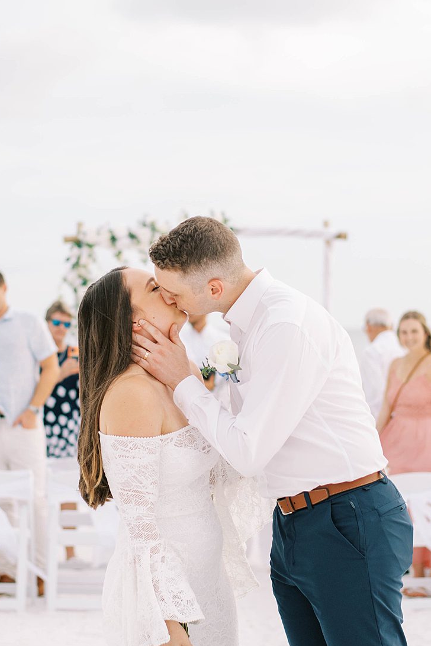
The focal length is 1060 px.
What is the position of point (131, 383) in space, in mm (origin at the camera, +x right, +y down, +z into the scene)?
(-233, 167, 2909)

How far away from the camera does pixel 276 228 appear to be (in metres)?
10.5

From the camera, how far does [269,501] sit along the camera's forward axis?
316 cm

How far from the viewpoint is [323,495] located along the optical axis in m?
2.74

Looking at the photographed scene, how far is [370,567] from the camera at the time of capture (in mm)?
2685

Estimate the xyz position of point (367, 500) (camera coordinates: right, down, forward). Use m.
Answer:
(0.39, 0.46, 2.74)

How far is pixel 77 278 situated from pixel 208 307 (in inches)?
273

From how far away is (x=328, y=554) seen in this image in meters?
2.71

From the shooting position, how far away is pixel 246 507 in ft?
10.2

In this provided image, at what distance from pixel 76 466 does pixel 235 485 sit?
5.15 m

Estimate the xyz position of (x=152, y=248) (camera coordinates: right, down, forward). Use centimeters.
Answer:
(-17, -20, 276)

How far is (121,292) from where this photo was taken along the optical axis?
9.69ft

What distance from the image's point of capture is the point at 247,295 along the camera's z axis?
278cm

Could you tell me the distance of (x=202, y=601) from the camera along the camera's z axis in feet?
9.82

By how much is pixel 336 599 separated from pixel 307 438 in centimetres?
41

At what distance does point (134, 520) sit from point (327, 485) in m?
0.55
